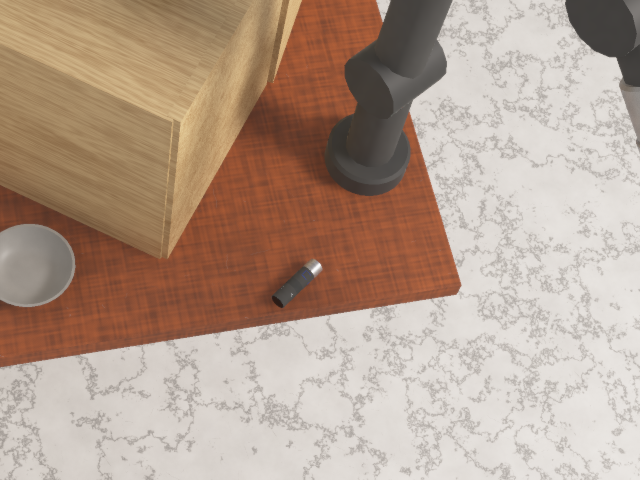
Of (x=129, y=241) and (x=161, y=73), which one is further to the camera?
(x=129, y=241)

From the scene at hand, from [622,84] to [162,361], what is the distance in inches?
52.69

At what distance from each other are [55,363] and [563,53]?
117.6 centimetres

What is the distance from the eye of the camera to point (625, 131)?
2724mm

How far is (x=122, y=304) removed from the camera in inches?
59.92

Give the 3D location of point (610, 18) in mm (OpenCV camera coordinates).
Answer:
(235, -179, 1135)

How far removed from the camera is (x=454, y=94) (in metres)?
2.708

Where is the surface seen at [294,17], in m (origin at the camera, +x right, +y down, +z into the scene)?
(-0.031, -0.269, 1.700)

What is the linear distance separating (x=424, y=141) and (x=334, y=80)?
97.3cm

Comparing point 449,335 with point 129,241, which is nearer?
point 129,241

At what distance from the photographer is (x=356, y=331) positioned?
245.0 centimetres

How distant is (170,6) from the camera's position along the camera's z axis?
53.49 inches

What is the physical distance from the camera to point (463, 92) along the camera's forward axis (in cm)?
271.3

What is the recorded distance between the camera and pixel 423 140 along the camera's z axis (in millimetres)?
2650

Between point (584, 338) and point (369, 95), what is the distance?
1167mm

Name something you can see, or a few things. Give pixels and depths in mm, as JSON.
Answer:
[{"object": "battery", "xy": [296, 283], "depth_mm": 1542}]

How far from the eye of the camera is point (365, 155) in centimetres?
158.4

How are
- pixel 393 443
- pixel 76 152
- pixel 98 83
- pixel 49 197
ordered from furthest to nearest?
pixel 393 443 → pixel 49 197 → pixel 76 152 → pixel 98 83
